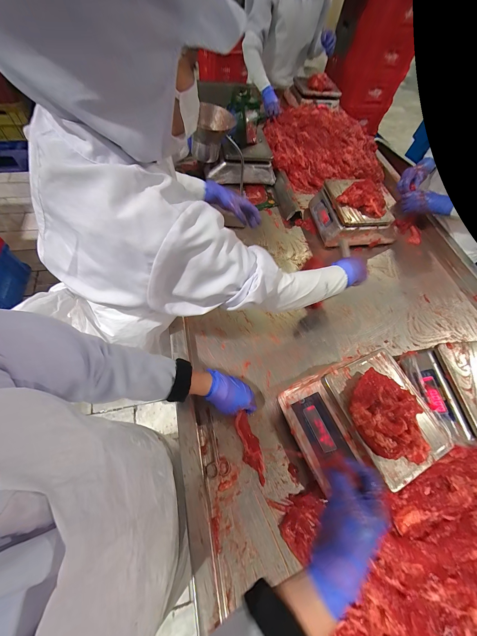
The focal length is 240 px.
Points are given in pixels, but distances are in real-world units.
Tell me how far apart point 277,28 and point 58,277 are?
1.544 m

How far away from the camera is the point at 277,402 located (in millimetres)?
566

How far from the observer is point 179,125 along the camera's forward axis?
31.5 centimetres

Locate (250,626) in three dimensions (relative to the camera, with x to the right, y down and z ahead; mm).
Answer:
(13, 322, 248)

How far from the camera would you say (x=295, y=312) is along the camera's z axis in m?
0.710

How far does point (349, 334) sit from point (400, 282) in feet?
0.968

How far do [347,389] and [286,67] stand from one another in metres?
1.694

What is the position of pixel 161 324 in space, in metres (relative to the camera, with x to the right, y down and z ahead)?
(-0.170, 0.013, 0.526)

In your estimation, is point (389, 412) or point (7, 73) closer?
point (7, 73)

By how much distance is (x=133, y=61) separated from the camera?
0.816ft

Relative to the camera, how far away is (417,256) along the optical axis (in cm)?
85.9

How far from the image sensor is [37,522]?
139mm

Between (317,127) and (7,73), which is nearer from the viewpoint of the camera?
(7,73)

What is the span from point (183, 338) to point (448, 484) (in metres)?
0.632

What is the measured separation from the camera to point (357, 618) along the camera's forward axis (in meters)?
0.406

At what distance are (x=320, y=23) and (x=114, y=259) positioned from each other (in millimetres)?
1746

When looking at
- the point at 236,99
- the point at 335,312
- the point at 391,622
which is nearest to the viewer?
the point at 391,622

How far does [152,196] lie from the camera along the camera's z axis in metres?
0.306

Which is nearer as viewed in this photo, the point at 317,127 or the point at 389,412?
the point at 389,412

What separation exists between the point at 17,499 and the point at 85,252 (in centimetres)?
32.3

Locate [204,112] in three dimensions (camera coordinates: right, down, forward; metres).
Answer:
(-0.092, -0.554, 0.642)

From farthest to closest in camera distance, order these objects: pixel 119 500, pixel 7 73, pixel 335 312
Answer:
pixel 335 312
pixel 7 73
pixel 119 500

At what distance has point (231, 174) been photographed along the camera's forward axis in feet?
2.931
